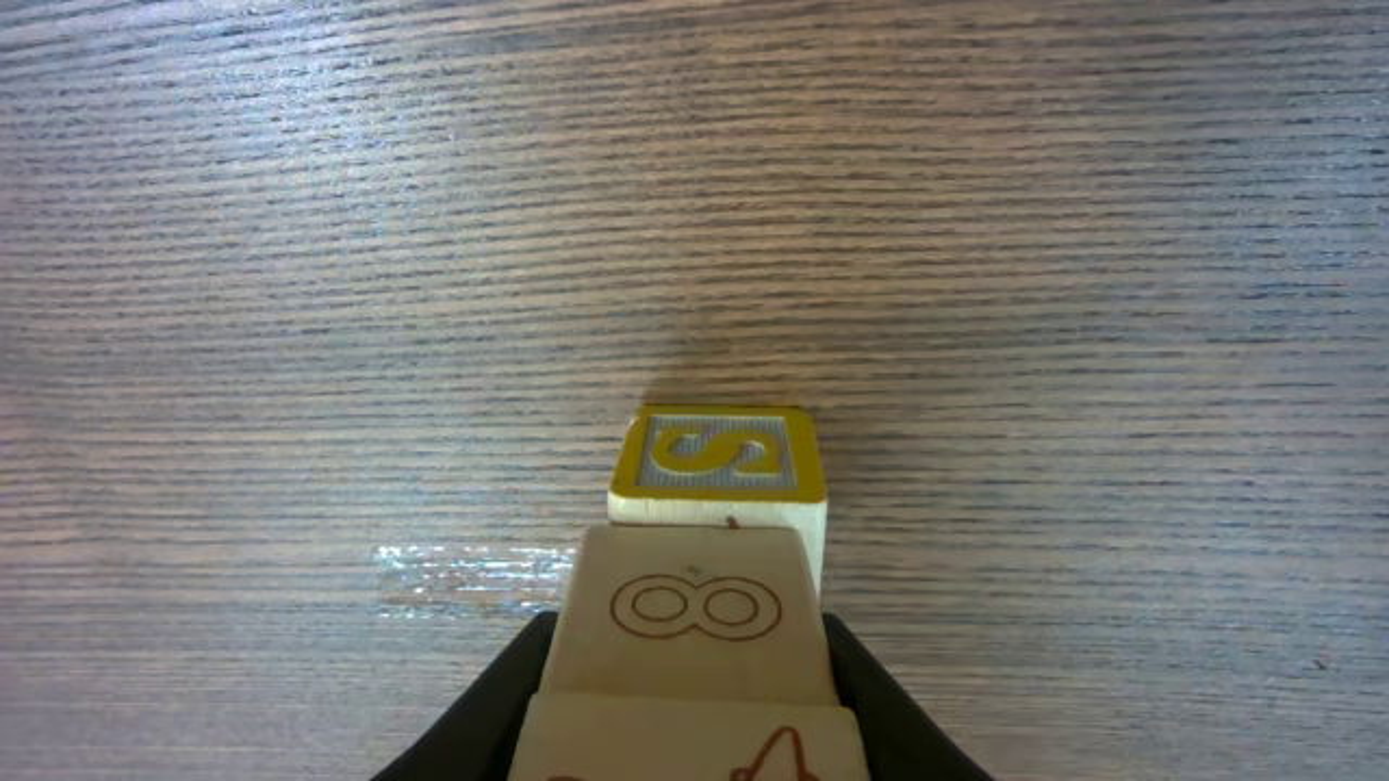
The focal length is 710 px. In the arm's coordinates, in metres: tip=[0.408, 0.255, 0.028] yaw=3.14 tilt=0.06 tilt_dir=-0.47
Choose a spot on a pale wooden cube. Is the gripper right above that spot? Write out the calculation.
Pale wooden cube: pixel (695, 608)
Going straight down, the gripper lands at: (700, 497)
Gap right in the picture ≈ 0.002 m
Gap up in the picture ≈ 0.014 m, ignoring height (the point only appears below the landing spot because of the viewpoint)
Picture right, in the arm's axes = (cos(yaw), sin(yaw)) = (cos(3.14), sin(3.14)) = (-1.000, 0.002)
Picture up, in the arm's axes = (-sin(yaw), cos(yaw)) = (-0.002, -1.000)
Move = gap right * picture right + gap up * picture up = 0.002 * (-1.000, 0.002) + 0.014 * (-0.002, -1.000) = (-0.002, -0.014) m
New position = tip + move = (0.408, 0.255) + (-0.002, -0.014) = (0.406, 0.241) m
Distance to move = sqrt((-0.002)^2 + (-0.014)^2) = 0.014 m
Lined up (within 0.02 m)? 0.014 < 0.02, so yes
